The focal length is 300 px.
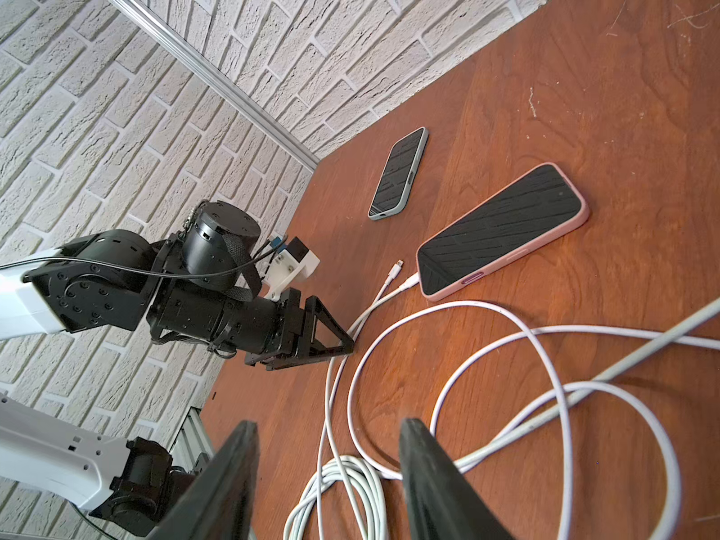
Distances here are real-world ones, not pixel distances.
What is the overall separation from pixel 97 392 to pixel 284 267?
1.877 ft

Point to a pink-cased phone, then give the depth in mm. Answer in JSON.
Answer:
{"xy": [504, 228], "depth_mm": 297}

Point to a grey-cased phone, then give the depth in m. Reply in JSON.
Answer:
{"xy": [398, 175], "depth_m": 0.488}

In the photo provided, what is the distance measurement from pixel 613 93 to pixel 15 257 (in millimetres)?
935

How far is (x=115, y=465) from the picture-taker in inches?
14.28

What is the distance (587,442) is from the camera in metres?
0.191

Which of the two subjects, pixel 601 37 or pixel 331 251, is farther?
pixel 331 251

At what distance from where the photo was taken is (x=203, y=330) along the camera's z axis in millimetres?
282

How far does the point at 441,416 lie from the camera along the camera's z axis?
26.1 centimetres

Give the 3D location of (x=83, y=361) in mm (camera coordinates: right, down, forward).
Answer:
(-584, 180, 587)

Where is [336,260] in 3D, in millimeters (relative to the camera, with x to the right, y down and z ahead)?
(-44, -16, 528)

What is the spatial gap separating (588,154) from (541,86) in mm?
134

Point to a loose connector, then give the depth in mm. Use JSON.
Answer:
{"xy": [396, 269], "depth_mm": 388}

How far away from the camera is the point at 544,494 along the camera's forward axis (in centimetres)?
19.3

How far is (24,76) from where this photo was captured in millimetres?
534

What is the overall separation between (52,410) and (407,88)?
95.1cm

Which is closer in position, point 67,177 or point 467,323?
point 467,323

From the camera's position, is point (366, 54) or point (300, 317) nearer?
point (300, 317)

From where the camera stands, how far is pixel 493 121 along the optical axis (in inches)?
15.63

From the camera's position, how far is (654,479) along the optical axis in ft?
0.550
